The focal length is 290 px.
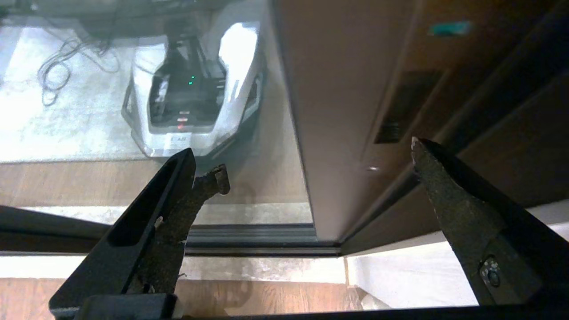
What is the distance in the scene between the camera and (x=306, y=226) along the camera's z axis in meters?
1.146

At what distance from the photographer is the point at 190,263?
1.201 metres

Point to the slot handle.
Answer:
(402,106)

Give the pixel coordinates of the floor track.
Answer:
[249,238]
